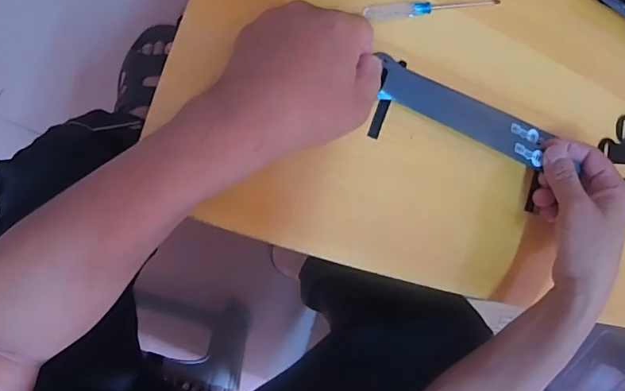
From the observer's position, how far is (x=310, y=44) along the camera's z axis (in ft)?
0.866

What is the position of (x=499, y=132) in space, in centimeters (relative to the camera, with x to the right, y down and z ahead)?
(15.2, -4.7, 37.4)

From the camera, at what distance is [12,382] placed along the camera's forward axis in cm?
25.3

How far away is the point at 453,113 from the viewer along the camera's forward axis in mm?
365

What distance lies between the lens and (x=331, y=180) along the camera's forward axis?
35.8 centimetres

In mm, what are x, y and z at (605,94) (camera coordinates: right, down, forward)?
(274, -85, 391)

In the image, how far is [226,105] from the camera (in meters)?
0.259

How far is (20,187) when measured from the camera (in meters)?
0.317

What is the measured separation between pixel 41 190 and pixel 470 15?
0.354 m

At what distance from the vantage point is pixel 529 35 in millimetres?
367

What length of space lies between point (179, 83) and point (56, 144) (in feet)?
0.416

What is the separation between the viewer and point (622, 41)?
1.270 ft

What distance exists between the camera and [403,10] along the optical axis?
342mm

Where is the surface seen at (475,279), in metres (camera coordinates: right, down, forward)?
(0.137, 0.073, 0.395)
